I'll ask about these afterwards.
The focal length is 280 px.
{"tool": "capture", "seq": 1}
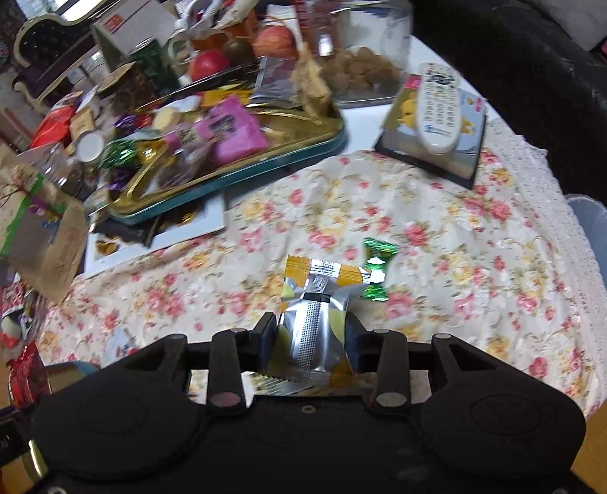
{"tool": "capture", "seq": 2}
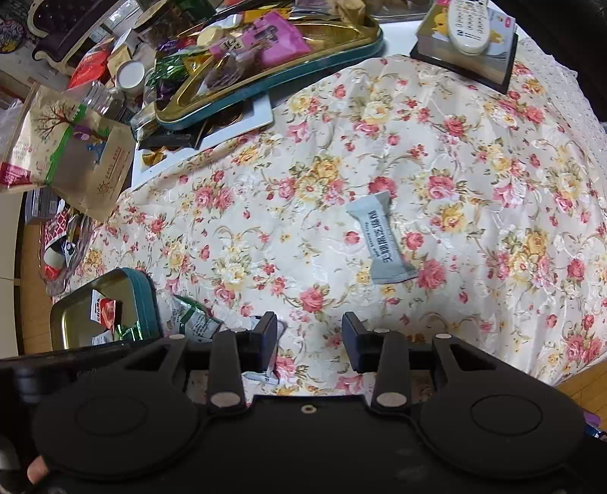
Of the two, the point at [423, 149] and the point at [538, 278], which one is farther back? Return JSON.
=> {"value": "point at [423, 149]"}
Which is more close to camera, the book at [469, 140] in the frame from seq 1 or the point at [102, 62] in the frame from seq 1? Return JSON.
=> {"value": "book at [469, 140] in the frame from seq 1"}
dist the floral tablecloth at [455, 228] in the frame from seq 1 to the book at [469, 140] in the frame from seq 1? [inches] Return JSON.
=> {"value_in": 3.8}
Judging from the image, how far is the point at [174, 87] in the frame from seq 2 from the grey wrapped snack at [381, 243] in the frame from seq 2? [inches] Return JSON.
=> {"value_in": 11.8}
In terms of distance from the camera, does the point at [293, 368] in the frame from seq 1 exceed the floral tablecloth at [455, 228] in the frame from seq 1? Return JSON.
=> {"value": false}
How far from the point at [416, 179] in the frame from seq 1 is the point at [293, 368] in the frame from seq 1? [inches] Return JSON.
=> {"value_in": 9.5}
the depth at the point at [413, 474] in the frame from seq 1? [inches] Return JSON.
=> {"value_in": 1.4}
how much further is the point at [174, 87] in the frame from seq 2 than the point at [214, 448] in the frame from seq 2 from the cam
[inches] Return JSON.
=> {"value_in": 9.2}
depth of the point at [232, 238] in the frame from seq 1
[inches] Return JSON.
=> {"value_in": 11.3}
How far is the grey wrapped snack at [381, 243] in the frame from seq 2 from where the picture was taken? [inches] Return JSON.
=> {"value_in": 8.9}
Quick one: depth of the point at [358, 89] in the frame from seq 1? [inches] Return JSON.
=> {"value_in": 12.9}
